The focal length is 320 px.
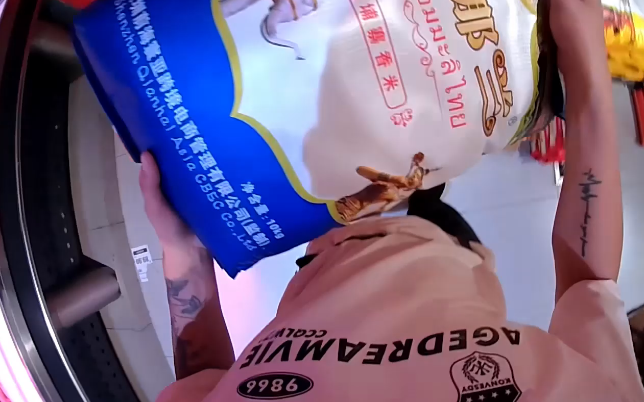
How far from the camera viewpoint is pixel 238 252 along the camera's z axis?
0.903 ft

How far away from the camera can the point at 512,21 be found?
195 millimetres

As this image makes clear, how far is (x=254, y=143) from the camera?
0.213m

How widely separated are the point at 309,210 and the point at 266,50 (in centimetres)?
12.6

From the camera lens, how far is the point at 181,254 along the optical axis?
0.287 meters

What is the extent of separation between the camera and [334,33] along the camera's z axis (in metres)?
0.182

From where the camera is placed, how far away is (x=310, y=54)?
0.186 metres

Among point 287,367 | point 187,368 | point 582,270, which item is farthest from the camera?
point 187,368

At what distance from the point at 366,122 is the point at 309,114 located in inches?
1.58

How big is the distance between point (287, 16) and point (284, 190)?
125mm

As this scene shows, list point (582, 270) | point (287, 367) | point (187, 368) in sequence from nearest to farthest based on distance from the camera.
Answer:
point (287, 367) → point (582, 270) → point (187, 368)

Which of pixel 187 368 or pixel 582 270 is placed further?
pixel 187 368

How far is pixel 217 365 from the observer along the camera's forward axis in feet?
1.039

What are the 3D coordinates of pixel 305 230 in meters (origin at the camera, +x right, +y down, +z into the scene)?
(-0.014, 0.025, 0.268)

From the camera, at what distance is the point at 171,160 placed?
21.6 centimetres

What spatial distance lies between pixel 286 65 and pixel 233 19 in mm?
48

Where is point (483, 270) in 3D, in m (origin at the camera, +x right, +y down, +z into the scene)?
(0.242, 0.104, 0.421)

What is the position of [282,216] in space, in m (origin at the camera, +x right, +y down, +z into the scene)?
(-0.032, 0.012, 0.251)

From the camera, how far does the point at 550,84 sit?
236 mm

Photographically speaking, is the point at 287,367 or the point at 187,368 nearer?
the point at 287,367

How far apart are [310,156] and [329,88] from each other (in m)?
0.050

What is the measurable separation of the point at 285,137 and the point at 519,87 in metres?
0.204
